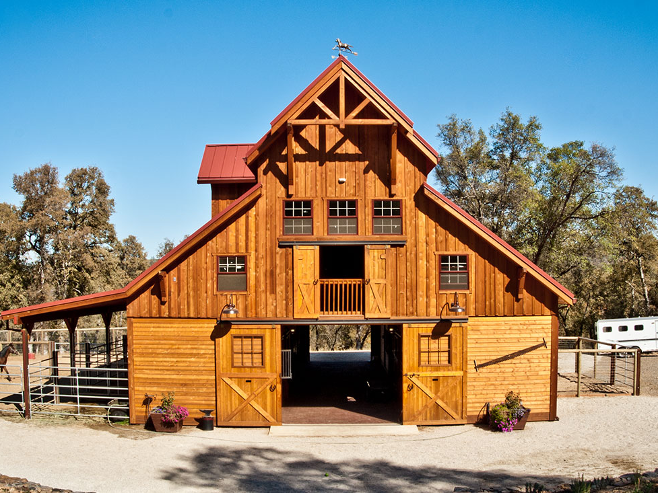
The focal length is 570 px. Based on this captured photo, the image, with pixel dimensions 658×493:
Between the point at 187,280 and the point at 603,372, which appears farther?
the point at 603,372

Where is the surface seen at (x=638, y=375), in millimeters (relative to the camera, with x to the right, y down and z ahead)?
(11428, 4783, 21362)

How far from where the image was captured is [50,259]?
41.0 metres

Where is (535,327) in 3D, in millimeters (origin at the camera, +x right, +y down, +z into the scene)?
(6389, 2499, 17779)

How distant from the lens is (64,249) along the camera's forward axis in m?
40.2

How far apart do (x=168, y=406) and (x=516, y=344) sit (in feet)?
35.4

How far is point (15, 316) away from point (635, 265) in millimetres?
40438

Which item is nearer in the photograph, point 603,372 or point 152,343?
point 152,343

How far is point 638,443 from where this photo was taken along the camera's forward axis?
620 inches

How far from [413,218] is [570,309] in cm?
3504

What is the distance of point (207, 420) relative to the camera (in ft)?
55.9

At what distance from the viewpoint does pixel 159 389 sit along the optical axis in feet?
57.3

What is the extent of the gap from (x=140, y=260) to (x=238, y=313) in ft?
139

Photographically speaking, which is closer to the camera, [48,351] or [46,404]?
[46,404]

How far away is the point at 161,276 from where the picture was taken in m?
17.3

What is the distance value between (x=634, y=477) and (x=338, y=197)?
34.0 feet

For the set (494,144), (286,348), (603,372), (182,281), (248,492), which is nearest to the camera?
(248,492)

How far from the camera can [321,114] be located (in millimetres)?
17312

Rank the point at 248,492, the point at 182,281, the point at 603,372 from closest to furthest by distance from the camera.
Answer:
the point at 248,492, the point at 182,281, the point at 603,372

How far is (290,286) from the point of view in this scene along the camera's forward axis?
687 inches

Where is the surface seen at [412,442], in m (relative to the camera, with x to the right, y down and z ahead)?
(2.33, 5.49, 15.96)

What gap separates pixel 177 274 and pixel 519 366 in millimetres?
10938

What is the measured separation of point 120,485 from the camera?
12.4 metres
